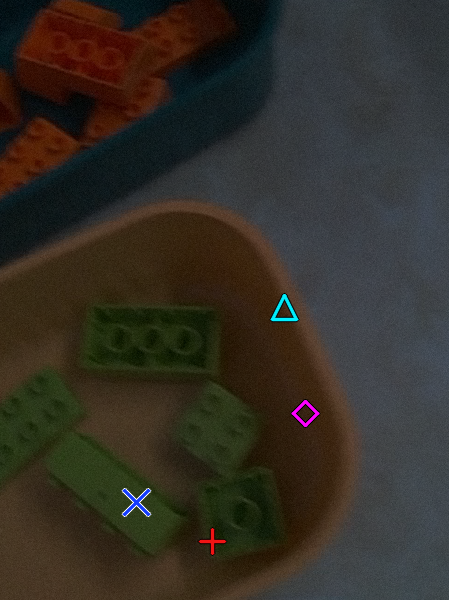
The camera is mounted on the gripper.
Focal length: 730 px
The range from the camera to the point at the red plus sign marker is thirty-one centimetres.
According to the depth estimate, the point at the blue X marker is thirty-one centimetres from the camera.
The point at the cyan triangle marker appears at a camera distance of thirty centimetres.
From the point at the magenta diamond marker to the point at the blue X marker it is nine centimetres.
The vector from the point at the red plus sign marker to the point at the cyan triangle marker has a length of ten centimetres.
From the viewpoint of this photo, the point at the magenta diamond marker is thirty-three centimetres away.
